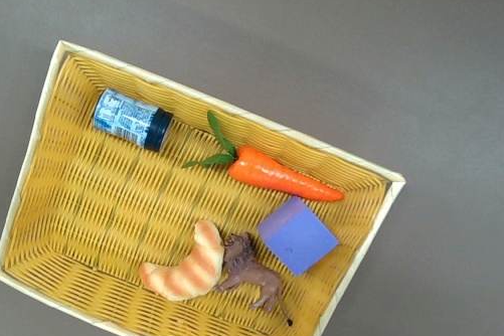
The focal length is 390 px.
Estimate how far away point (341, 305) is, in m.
0.517
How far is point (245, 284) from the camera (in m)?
0.508
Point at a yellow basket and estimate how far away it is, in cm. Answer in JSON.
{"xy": [103, 205], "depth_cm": 49.4}
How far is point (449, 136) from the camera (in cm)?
46.7
